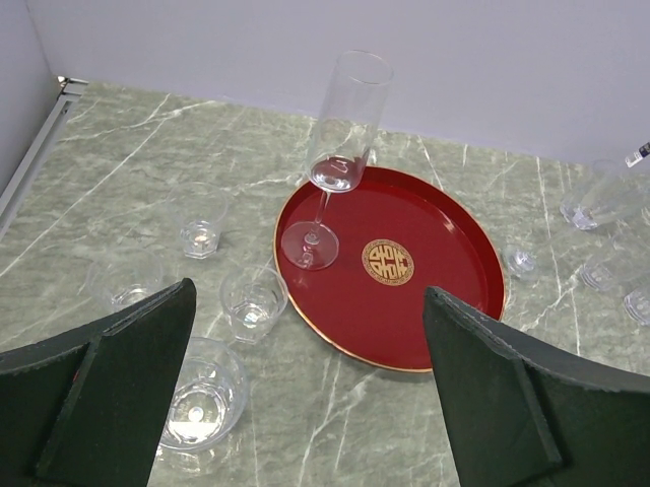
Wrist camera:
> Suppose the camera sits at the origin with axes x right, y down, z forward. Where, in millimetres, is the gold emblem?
(83, 20, 518)
